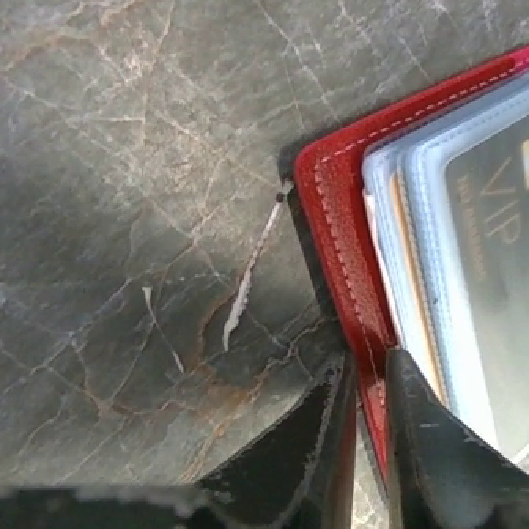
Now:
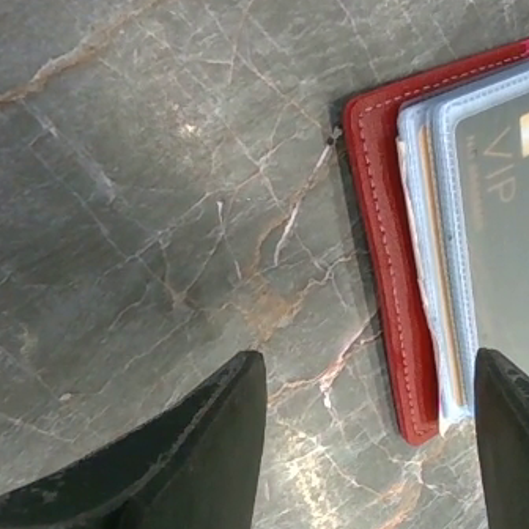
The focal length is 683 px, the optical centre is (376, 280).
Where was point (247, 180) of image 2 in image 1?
[179, 256]
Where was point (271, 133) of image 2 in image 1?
[203, 197]
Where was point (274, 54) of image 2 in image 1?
[198, 100]
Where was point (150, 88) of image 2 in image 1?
[36, 162]
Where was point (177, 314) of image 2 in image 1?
[105, 423]
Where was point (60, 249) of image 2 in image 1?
out of view
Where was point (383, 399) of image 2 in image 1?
[369, 474]
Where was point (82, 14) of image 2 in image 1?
out of view
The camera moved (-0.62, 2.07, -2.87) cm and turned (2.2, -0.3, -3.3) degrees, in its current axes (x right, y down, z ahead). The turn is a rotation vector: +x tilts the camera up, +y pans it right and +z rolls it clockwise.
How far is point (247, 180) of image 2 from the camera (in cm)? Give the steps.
Match in image 1: (179, 256)
Lens distortion: small
Without the rotation = (179, 256) rotated by (-2.2, 0.3, 3.3) degrees = (184, 271)
Shift in y = 271 - 180 = 91 px
Pixels from centre = 271 - 280 = -9 px
Depth = (focal length * move down - pixels from centre * move ahead) / shift = (683 * 2.07 - (-9) * (-2.87)) / 91 = (1413.81 - 25.83) / 91 = 1387.98 / 91 = 15.3 cm
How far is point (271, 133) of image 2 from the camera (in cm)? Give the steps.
Match in image 1: (203, 197)
Lens distortion: small
Without the rotation = (203, 197) rotated by (-2.2, 0.3, 3.3) degrees = (212, 214)
Shift in y = 214 - 133 = 81 px
Pixels from centre = 214 - 280 = -66 px
Depth = (focal length * move down - pixels from centre * move ahead) / shift = (683 * 2.07 - (-66) * (-2.87)) / 81 = (1413.81 - 189.42) / 81 = 1224.39 / 81 = 15.1 cm
